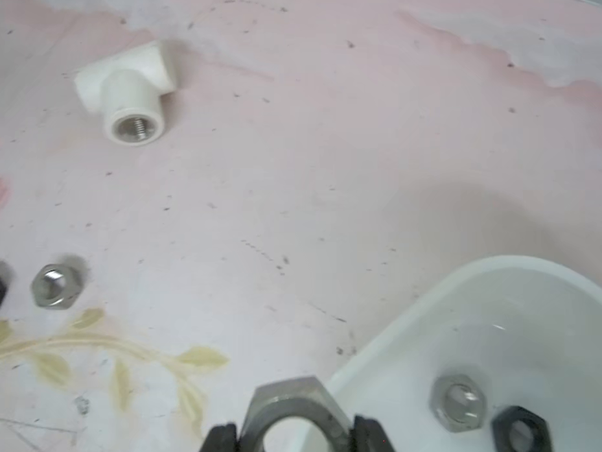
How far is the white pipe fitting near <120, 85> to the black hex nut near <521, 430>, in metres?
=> About 0.305 m
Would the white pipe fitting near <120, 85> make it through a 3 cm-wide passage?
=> No
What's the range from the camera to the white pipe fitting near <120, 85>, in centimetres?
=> About 29.7 cm
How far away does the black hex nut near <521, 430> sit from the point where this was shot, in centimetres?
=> About 22.0 cm
